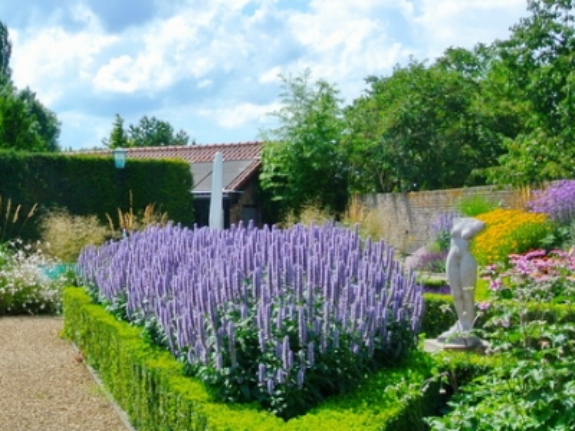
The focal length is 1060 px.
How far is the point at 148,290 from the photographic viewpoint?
5.53 metres

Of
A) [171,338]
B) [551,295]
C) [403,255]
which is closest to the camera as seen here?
[171,338]

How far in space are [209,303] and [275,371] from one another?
1.70 feet

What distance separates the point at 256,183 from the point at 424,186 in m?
4.18

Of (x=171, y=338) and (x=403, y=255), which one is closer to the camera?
(x=171, y=338)

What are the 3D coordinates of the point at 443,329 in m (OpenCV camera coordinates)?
(1.01, 0.75, 7.13)

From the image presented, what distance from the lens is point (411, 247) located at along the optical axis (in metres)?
17.5

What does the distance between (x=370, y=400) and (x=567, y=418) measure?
710mm

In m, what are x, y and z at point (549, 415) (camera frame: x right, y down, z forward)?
(0.85, 0.66, 3.61)

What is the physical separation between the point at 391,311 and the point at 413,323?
13cm

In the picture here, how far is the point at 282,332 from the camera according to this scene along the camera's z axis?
13.3 ft

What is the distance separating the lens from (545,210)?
13253 mm

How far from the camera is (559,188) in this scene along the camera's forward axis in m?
13.5

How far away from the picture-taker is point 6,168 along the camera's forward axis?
654 inches

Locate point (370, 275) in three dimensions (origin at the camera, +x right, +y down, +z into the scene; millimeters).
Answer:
(358, 263, 4745)

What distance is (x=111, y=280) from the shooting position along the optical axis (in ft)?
22.4

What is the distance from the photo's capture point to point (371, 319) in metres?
4.27

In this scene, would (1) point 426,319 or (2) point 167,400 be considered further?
(1) point 426,319

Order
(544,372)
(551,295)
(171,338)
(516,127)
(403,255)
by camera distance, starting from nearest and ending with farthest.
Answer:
(544,372) < (171,338) < (551,295) < (403,255) < (516,127)

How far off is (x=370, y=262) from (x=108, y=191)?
45.9 feet

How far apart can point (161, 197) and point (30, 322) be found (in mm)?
10283

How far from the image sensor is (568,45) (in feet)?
59.0

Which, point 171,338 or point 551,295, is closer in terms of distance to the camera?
point 171,338
